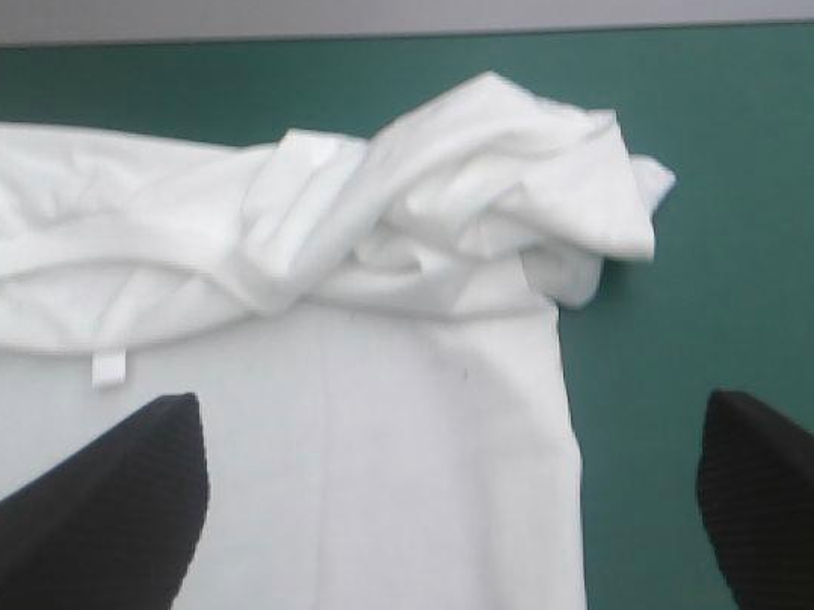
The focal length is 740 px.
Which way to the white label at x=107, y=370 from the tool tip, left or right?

left

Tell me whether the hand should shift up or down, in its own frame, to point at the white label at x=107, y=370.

down

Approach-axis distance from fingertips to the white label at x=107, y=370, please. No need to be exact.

8 inches

